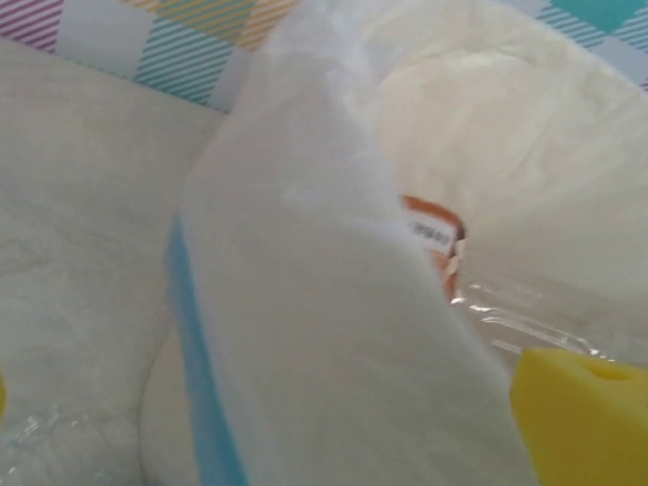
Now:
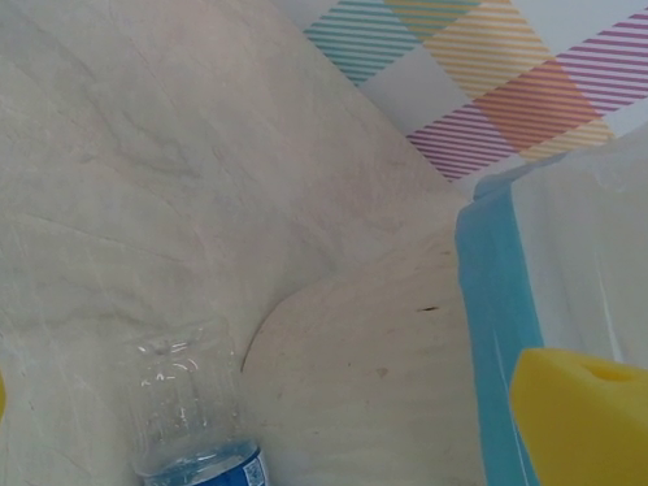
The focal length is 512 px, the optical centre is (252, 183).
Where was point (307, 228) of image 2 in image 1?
hidden
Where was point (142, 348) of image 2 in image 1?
[26, 443]
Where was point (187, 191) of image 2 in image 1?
[39, 280]
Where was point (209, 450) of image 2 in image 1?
out of view
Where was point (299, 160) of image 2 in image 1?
[155, 200]
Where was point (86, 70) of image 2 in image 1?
out of view
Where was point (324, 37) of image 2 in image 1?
[152, 75]
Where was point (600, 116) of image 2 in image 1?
hidden
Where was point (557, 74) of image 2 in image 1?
hidden
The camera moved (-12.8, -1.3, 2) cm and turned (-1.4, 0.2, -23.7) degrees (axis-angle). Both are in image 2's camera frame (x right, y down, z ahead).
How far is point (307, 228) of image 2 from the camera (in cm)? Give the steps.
Same point in image 1: hidden, so can't triangulate
Estimated depth ≈ 42.3 cm
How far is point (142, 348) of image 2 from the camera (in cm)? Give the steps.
Same point in image 1: (26, 443)
Lens distortion: small
Without the rotation = (26, 443) rotated by (1.4, -0.2, 23.7) degrees = (-56, 317)
Parallax in x = -56 - 142 = -198 px
Pixels from centre = -56 - 252 = -308 px
Depth = (focal length * move right - pixels from centre * move ahead) / parallax = (512 * (-12.8) - (-308) * 2) / (-198) = (-6553.6 - (-616)) / (-198) = -5937.6 / (-198) = 30.0 cm
